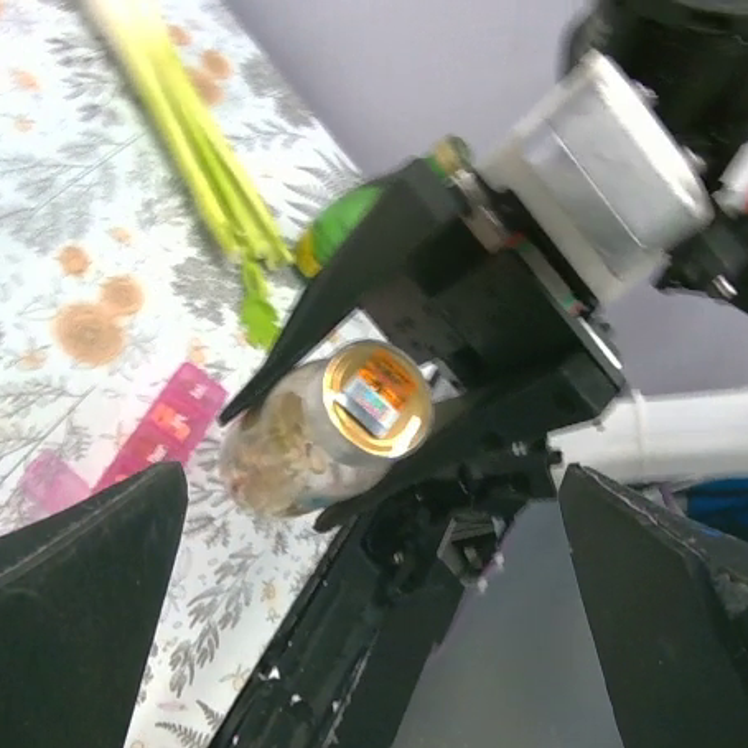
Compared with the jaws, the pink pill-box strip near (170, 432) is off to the left.
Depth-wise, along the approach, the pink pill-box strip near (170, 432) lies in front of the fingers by 17.6 centimetres.
